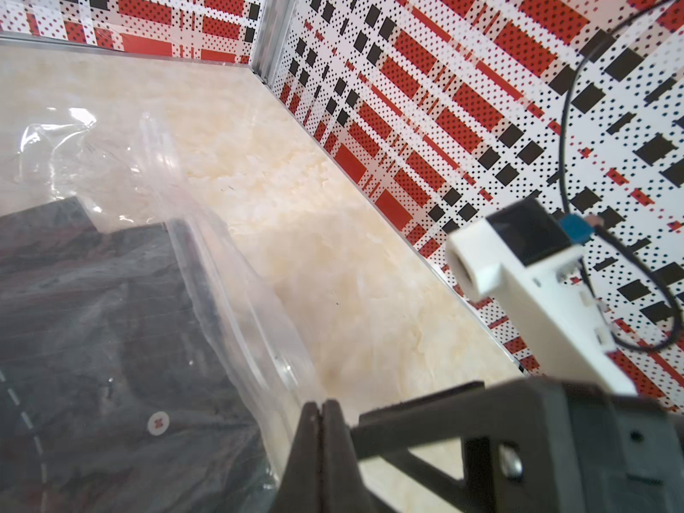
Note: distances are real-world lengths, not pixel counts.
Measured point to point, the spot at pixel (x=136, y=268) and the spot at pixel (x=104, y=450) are 11 centimetres apart.
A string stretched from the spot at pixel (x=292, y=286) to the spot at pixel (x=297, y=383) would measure 9 centimetres.
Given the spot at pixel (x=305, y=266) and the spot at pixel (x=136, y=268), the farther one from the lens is the spot at pixel (x=305, y=266).
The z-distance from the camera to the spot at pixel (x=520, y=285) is 14 centimetres.
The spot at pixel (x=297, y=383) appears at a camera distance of 23 centimetres.
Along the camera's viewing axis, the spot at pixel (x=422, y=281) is 39 centimetres out.
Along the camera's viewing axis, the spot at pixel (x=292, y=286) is 28 centimetres out.
